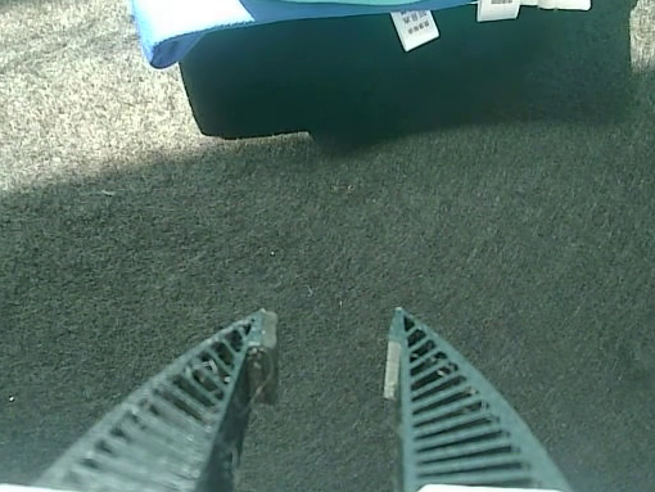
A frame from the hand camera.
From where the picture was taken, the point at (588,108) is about 25 cm away.
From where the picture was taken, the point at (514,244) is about 25 cm away.
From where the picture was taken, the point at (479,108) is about 25 cm away.
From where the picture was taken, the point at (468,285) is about 24 cm away.
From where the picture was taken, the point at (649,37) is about 26 cm away.
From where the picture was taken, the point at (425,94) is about 24 cm away.
